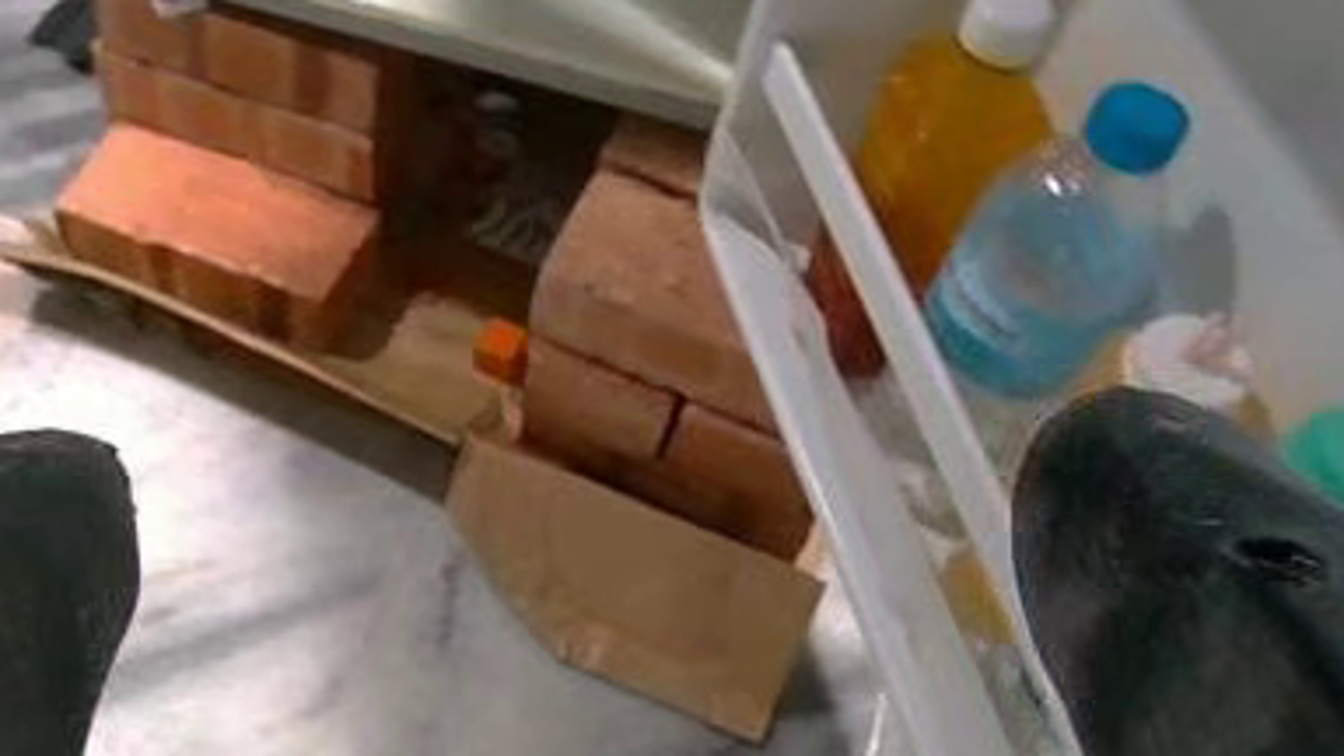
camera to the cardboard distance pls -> Around 0.834 m.
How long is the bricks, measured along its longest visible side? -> Around 0.205 m.
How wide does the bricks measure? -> Around 0.101 m.
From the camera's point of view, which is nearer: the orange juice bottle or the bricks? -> The orange juice bottle.
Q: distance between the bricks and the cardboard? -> Around 0.383 m.
